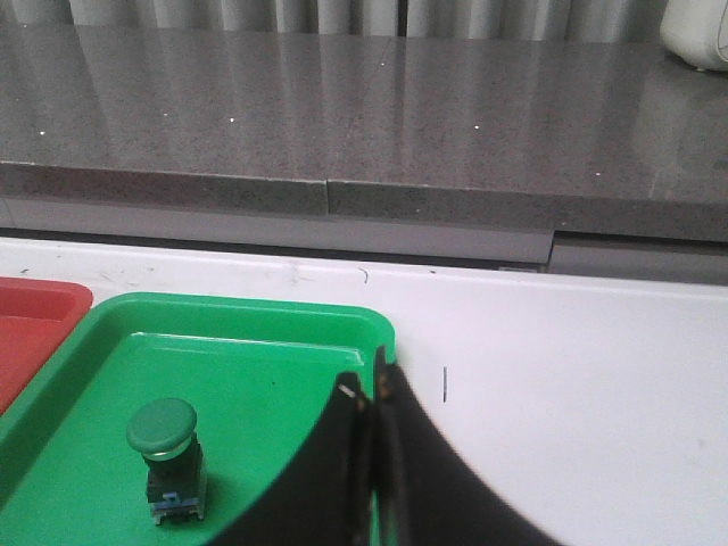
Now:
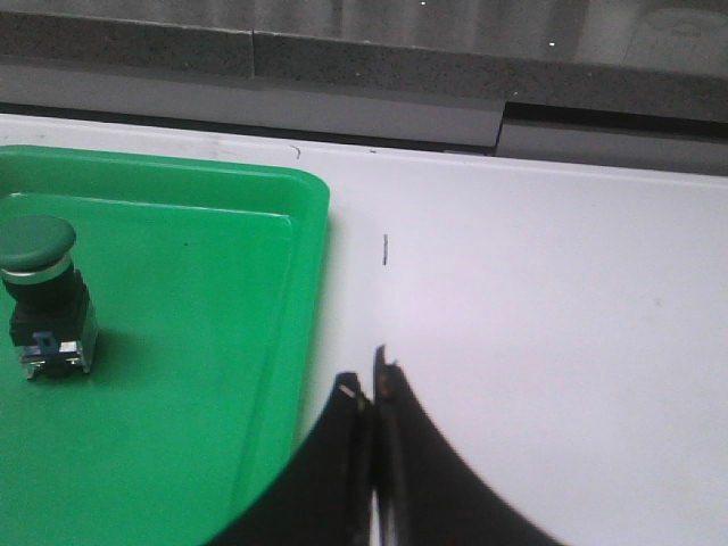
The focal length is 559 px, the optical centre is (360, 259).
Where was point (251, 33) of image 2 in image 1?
[326, 182]
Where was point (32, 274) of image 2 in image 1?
[165, 453]
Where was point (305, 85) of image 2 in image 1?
[372, 218]
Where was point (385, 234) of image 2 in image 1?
[444, 367]
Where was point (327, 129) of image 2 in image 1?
[391, 251]
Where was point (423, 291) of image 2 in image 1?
[479, 431]
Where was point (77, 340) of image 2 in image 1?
[196, 496]
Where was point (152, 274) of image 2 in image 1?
[248, 415]
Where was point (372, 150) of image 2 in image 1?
[432, 270]
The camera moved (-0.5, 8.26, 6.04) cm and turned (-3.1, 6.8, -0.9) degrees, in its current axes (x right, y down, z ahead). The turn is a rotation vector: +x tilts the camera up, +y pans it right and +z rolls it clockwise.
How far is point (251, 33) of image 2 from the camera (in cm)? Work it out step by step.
Match in image 1: (326, 182)
Lens distortion: small
With the camera's turn undone = (326, 182) rotated by (3.1, -6.8, 0.9) degrees = (259, 148)
Disparity in y = 148 − 33 = 115 px
Pixels from centre = 148 − 259 = -111 px
Depth = (focal length × move down − pixels from centre × move ahead) ÷ disparity = (559 × 8.26 − (-111) × 6.04) ÷ 115 = (4617.34 − (-670.44)) ÷ 115 = 5287.78 ÷ 115 = 46.0 cm
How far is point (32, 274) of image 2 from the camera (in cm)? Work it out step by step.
Match in image 1: (165, 453)
Lens distortion: small
With the camera's turn undone = (165, 453) rotated by (3.1, -6.8, 0.9) degrees = (88, 425)
Disparity in y = 425 − 274 = 151 px
Pixels from centre = 425 − 259 = 166 px
Depth = (focal length × move down − pixels from centre × move ahead) ÷ disparity = (559 × 8.26 − 166 × 6.04) ÷ 151 = (4617.34 − 1002.64) ÷ 151 = 3614.7 ÷ 151 = 23.9 cm
